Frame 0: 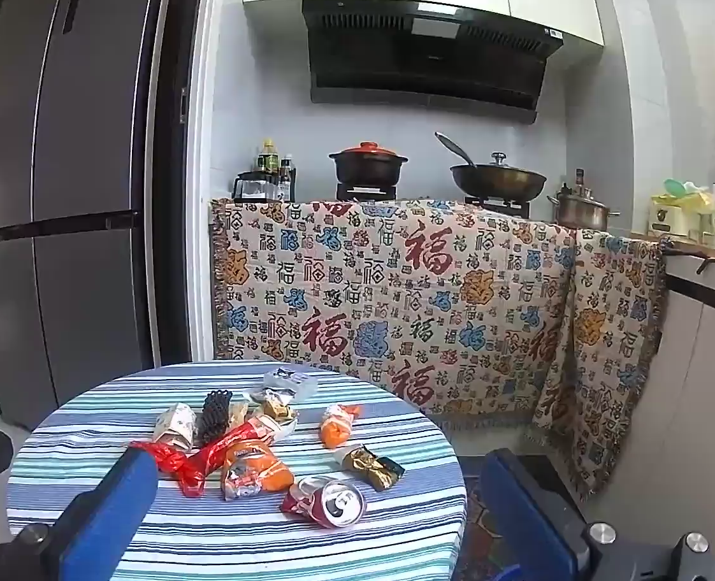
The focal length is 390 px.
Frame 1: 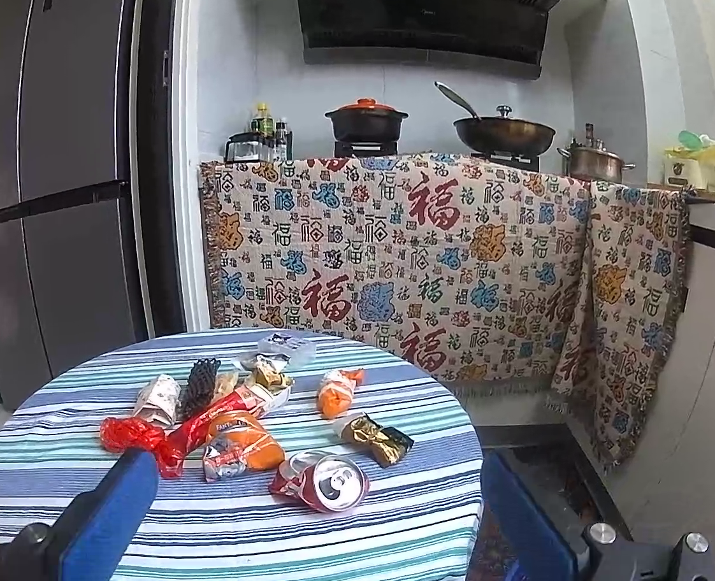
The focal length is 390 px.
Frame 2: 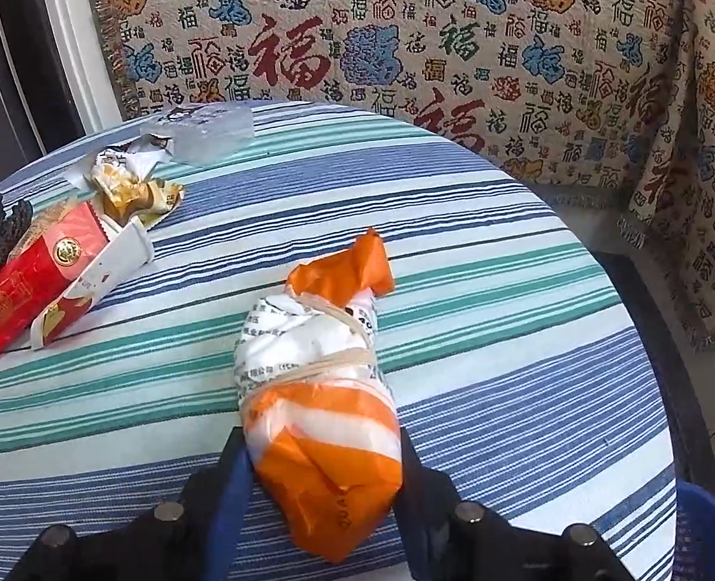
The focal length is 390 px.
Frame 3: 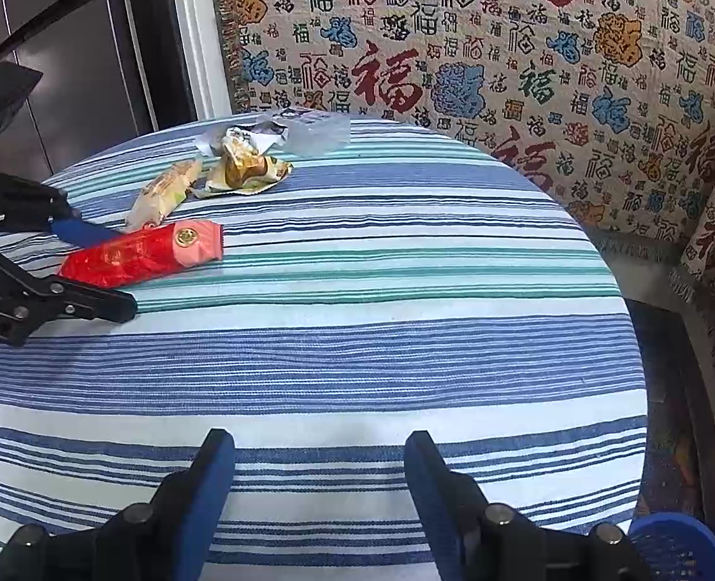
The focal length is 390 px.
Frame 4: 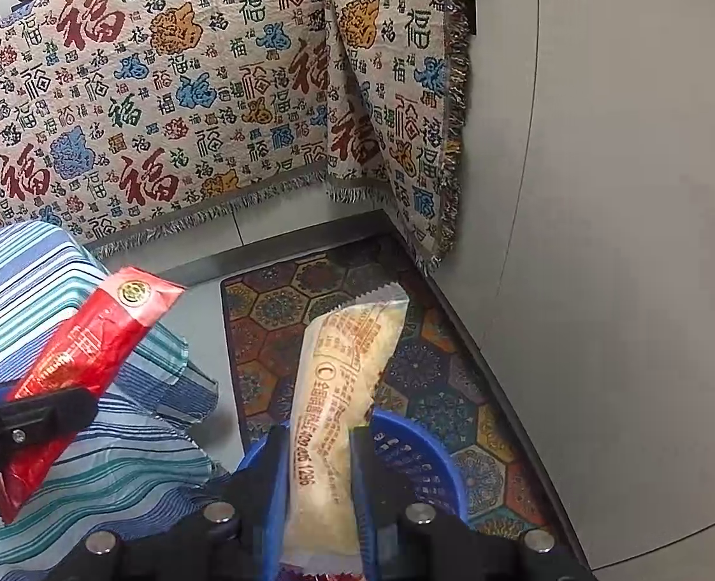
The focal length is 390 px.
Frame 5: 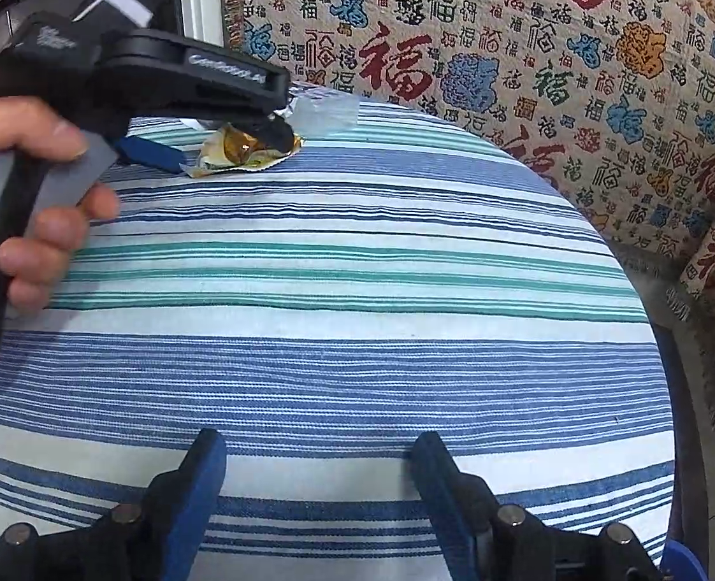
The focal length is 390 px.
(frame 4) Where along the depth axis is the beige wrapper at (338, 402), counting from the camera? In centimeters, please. 12.1
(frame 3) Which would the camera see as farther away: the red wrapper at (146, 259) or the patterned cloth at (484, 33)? patterned cloth
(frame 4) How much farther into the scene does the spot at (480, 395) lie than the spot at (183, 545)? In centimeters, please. 64.8
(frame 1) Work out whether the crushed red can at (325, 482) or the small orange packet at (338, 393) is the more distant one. small orange packet
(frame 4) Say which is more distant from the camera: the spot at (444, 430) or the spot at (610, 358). spot at (444, 430)
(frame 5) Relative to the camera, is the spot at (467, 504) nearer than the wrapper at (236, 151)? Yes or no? yes
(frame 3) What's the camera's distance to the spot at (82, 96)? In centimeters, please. 65.4
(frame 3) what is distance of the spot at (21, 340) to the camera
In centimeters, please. 13.7
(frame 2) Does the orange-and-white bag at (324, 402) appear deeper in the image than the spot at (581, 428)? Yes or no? no
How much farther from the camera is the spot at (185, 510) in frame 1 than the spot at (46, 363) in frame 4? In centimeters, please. 17.6
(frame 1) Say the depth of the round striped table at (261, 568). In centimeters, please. 24.6
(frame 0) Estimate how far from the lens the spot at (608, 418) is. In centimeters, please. 75.0
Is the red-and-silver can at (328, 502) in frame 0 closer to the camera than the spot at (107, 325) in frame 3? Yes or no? no
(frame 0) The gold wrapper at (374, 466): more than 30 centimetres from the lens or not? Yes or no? yes
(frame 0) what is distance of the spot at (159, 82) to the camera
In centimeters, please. 75.2
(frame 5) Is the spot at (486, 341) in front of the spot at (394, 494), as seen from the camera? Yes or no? no
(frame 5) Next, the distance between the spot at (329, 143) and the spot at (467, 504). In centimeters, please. 28.7
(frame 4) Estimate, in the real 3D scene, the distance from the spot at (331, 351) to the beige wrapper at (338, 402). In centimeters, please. 1.9
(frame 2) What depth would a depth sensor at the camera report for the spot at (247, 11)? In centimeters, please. 44.3
